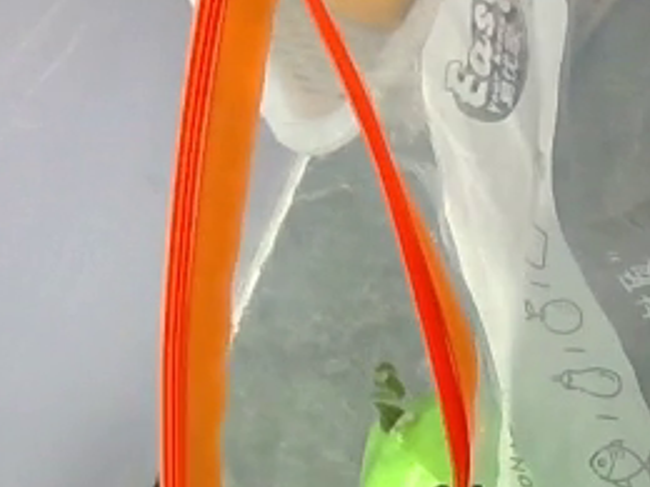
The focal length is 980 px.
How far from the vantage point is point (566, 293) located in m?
0.176

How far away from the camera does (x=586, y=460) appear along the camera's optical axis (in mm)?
172

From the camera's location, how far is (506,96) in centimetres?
17.7

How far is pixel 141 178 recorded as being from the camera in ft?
1.925

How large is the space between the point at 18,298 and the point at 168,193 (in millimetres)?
103

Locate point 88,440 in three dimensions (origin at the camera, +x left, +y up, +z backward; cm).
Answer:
(15.0, -12.8, -64.5)

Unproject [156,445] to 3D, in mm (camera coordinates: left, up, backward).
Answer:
(113, -137, -672)

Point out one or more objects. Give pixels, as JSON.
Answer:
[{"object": "orange zipper", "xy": [218, 283]}]

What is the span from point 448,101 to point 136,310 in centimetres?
47.2

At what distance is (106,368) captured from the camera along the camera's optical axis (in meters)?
0.629

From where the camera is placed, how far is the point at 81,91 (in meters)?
0.552

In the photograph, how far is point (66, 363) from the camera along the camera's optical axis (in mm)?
614

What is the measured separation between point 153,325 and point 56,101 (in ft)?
0.503

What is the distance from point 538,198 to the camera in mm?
176

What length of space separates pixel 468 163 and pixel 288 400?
35.5cm
